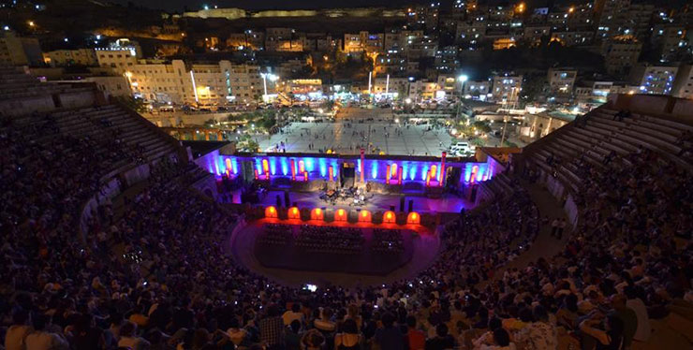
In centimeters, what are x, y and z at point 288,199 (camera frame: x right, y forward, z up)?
(-511, 2752, -220)

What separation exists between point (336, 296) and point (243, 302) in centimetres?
400

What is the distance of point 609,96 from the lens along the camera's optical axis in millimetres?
23125

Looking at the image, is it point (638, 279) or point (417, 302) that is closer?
point (638, 279)

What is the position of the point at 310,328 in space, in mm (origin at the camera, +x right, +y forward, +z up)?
(-984, 8461, -4179)

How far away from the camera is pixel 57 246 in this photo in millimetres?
11938

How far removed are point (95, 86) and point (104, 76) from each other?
37.8 meters

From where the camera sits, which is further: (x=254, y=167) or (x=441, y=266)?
(x=254, y=167)

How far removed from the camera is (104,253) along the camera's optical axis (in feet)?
46.7

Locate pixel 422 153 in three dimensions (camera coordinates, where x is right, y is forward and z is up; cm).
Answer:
(987, 4009, 273)

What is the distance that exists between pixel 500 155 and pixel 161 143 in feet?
92.9

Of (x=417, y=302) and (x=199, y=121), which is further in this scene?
(x=199, y=121)

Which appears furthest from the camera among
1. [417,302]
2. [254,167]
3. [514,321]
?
[254,167]

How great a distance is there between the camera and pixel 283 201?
30125mm

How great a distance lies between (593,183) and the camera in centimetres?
1650

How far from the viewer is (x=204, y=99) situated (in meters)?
71.2

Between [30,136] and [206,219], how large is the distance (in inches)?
413

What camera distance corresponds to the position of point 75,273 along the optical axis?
11.3 metres

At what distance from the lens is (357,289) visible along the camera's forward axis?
15430 millimetres

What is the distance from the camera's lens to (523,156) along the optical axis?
24.1 meters

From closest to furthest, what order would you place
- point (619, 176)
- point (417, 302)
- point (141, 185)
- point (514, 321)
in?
point (514, 321) < point (417, 302) < point (619, 176) < point (141, 185)

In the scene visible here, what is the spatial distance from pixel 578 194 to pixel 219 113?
54.5m

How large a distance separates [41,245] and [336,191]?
2075cm
